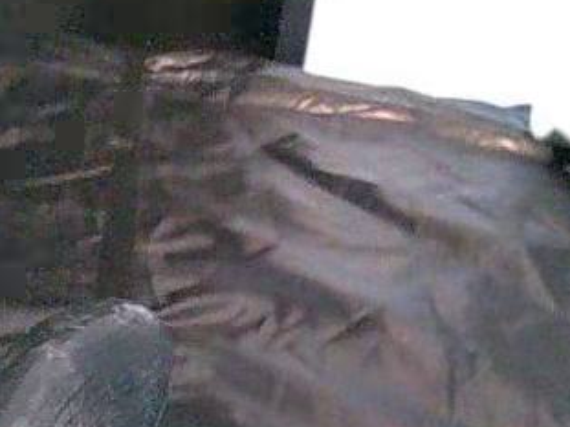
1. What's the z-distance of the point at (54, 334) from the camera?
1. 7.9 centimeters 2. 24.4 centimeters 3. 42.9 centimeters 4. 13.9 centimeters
1
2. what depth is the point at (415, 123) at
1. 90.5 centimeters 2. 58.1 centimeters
2
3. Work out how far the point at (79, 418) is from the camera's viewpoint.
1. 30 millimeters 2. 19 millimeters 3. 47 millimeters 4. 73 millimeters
4
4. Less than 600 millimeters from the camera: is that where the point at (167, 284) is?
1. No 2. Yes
2
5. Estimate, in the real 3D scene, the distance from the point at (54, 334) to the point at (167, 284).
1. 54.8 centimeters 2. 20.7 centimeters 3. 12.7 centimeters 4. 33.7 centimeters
2
